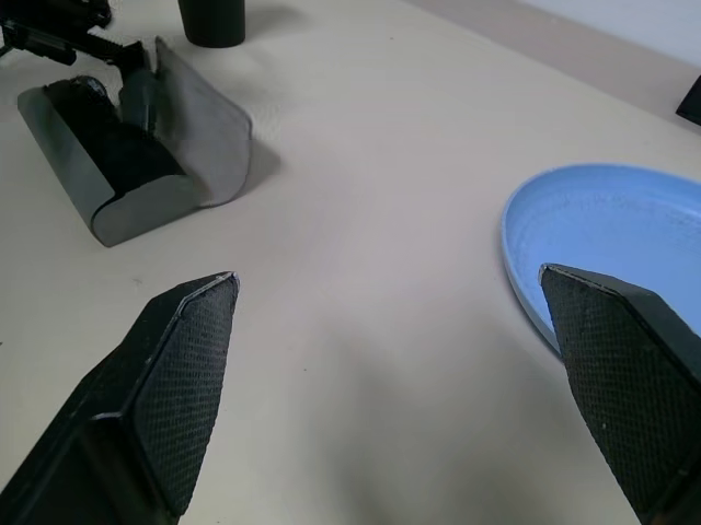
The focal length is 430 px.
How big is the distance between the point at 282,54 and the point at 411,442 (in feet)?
1.260

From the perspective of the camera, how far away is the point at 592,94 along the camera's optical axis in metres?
0.429

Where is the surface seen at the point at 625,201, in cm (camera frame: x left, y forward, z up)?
(-18.7, 28.5, 4.0)

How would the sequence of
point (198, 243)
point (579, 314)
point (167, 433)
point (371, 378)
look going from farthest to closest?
point (198, 243), point (371, 378), point (579, 314), point (167, 433)

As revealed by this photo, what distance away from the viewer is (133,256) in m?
0.228

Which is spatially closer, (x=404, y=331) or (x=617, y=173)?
(x=404, y=331)

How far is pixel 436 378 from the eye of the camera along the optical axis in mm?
191

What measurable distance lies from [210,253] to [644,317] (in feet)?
0.678

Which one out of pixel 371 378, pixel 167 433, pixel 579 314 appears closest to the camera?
pixel 167 433

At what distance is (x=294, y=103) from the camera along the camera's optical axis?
1.157ft

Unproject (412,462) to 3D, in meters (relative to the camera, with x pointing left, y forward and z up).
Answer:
(-0.026, 0.165, -0.078)

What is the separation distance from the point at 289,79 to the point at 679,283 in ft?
1.089

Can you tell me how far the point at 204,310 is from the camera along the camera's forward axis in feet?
0.269

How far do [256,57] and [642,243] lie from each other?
0.358m

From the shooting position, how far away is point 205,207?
260 mm

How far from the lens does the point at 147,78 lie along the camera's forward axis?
293 mm

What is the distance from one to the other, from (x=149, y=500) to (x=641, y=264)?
281mm

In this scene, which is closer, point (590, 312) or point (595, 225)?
point (590, 312)

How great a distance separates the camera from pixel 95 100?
284 millimetres

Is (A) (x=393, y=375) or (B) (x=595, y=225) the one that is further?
(B) (x=595, y=225)

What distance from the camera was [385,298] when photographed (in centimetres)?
22.1

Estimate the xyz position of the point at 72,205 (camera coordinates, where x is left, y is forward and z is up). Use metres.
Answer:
(0.161, 0.250, 0.033)

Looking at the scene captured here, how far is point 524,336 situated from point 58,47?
339 millimetres
